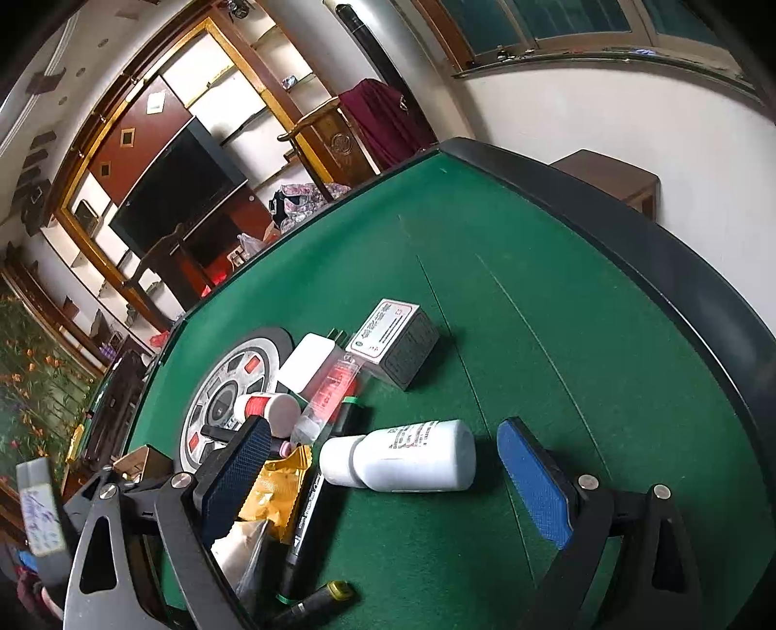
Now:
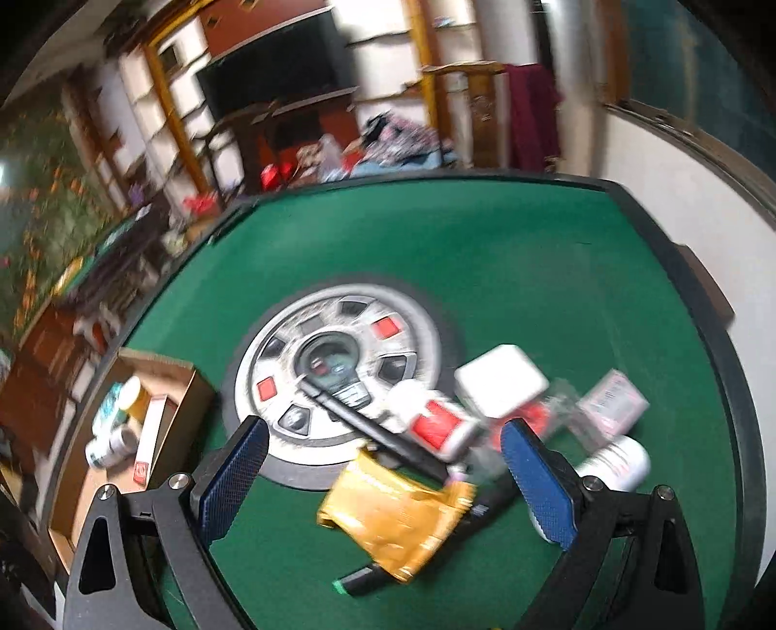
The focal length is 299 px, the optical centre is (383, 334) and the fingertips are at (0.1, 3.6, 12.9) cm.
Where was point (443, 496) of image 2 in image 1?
[288, 462]
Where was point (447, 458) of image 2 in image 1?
[281, 436]
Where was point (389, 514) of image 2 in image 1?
[258, 489]
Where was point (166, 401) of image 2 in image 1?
[140, 473]
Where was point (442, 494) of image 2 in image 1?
[286, 459]
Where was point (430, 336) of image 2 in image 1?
[274, 356]
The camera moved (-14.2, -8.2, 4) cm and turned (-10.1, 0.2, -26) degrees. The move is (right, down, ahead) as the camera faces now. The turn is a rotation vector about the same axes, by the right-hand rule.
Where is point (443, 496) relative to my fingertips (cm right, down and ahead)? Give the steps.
Same point in image 1: (288, 462)
Lens distortion: too large to triangulate
Depth ≈ 14.9 cm
Right of the camera ≈ 3.4 cm
Down from the camera ≈ 9.2 cm
From the fingertips = (right, down, depth) - fingertips = (3.4, 9.2, 14.9) - (0.1, 3.6, 12.9) = (3.3, 5.6, 2.0) cm
Between the fingers? no
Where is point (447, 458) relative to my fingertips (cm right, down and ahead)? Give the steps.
Same point in image 1: (281, 436)
Lens distortion: too large to triangulate
Depth ≈ 17.0 cm
Right of the camera ≈ 4.0 cm
Down from the camera ≈ 7.6 cm
From the fingertips = (right, down, depth) - fingertips = (4.0, 7.6, 17.0) - (0.1, 3.6, 12.9) = (3.9, 4.0, 4.1) cm
Between the fingers? no
